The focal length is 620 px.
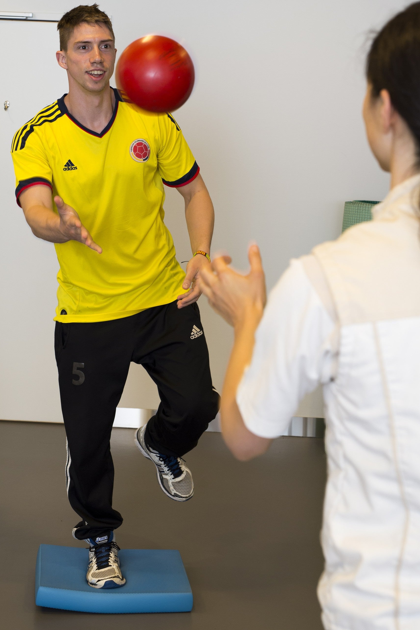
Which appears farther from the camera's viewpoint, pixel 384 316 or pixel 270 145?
pixel 270 145

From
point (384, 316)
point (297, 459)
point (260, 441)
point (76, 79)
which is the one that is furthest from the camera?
point (297, 459)

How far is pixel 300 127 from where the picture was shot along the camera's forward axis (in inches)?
141

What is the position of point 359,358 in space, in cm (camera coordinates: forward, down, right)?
(72, 5, 17)

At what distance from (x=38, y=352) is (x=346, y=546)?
10.8 ft

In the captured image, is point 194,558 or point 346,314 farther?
point 194,558

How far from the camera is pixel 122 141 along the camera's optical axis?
214 cm

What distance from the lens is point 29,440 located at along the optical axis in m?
3.57

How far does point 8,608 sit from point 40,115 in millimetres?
1659

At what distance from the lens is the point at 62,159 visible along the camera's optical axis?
6.84ft

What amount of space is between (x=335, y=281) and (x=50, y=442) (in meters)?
3.11

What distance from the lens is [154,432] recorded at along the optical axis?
232 cm

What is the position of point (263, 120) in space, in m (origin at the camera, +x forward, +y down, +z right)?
(3.57, -1.12, 0.31)

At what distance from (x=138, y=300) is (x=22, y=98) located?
1.92 m

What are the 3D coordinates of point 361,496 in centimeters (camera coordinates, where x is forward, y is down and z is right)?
(76, 22, 18)

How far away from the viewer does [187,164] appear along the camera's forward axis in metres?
2.33

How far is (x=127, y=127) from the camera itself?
7.08 ft

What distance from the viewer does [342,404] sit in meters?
0.76

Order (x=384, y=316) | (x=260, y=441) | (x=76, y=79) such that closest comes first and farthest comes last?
(x=384, y=316) → (x=260, y=441) → (x=76, y=79)

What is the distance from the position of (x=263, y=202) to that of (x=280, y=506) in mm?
1757

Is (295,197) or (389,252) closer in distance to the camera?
(389,252)

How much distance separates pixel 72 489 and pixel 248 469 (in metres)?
1.23

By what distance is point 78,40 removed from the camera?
2061mm
